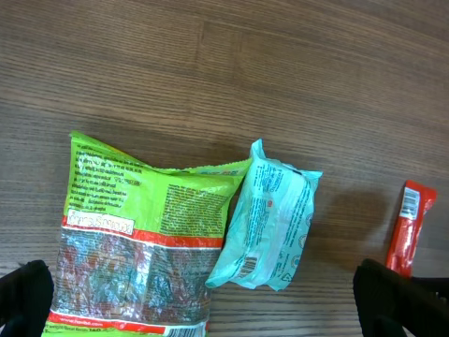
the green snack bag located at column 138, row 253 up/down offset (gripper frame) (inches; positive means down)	3.4
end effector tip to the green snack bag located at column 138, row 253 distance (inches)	5.9
